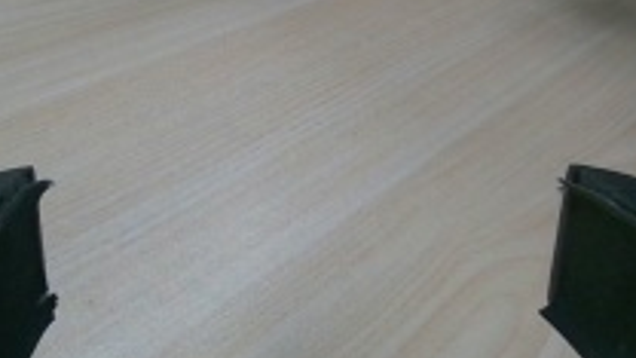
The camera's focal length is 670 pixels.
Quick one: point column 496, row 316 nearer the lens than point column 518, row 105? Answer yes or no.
yes
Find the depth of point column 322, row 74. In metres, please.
About 0.234 m from the camera.
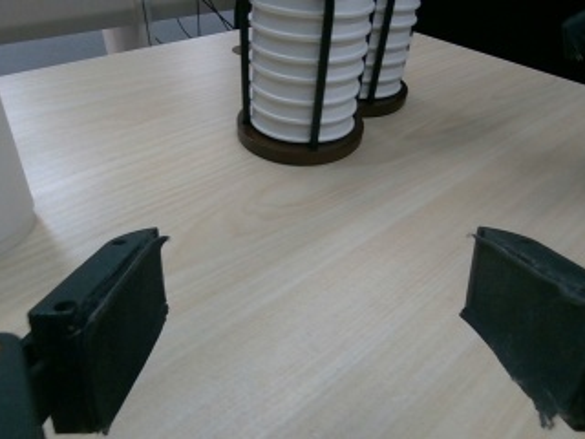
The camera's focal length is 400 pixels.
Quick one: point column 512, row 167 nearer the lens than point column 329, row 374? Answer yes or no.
no
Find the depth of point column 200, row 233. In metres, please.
About 0.242 m from the camera.
